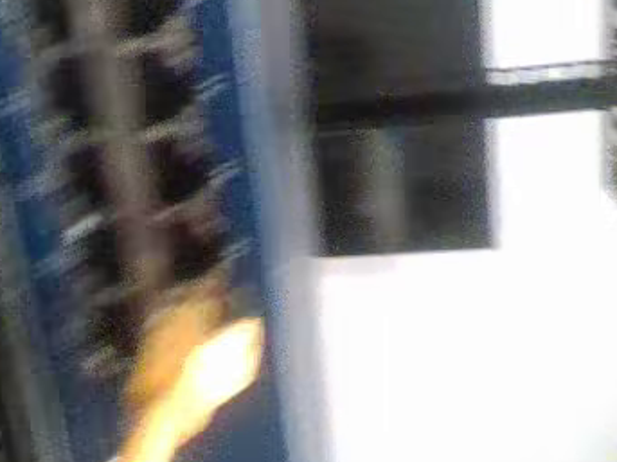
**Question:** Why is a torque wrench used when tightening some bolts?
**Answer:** It lets you tighten a bolt to a specified torque, so it is neither too loose nor overtightened.

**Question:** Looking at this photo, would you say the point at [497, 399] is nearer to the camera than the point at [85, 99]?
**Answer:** nope

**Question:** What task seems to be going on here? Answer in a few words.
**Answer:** Unclear; the image is too blurred.

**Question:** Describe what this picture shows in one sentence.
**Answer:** A very blurry view shows a blue frame with rows of dark openings on the left, a bright orange-yellow object in front of it, and a white surface with a dark rectangular area on the right.

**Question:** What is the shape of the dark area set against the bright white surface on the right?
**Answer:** It is roughly rectangular.

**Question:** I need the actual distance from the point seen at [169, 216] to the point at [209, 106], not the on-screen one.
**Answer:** Close to 2 centimeters.

